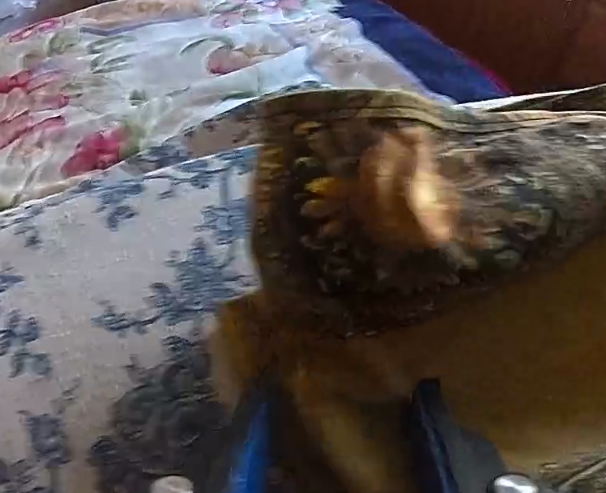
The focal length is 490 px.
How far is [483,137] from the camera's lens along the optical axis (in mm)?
139

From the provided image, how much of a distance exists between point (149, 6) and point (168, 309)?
1.06m

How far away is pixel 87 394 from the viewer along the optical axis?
0.13 m

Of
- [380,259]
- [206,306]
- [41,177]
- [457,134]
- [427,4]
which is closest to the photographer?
[380,259]

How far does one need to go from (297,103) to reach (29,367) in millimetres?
115

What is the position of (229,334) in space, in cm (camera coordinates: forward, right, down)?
(14.2, -2.2, 2.6)

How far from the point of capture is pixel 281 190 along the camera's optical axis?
124 millimetres

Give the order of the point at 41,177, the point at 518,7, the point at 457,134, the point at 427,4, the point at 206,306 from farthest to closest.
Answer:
the point at 427,4 → the point at 518,7 → the point at 41,177 → the point at 206,306 → the point at 457,134

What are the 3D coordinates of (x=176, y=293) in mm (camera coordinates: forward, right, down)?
(159, -42, 15)

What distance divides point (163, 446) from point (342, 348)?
57mm

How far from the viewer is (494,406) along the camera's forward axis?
0.366 feet

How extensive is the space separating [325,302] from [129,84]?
786 millimetres

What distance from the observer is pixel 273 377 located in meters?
0.13

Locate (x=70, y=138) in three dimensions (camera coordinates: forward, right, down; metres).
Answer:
(0.668, -0.349, -0.163)

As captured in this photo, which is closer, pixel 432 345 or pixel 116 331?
pixel 432 345

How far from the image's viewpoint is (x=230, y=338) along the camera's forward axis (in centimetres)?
14.1

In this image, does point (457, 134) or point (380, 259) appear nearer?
point (380, 259)

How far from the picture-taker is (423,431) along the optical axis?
0.300 feet

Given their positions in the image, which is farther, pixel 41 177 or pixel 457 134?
pixel 41 177

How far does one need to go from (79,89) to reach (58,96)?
0.131 ft

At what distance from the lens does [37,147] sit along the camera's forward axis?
657mm

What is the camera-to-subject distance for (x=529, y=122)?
0.15 m

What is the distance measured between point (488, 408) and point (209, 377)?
79 mm
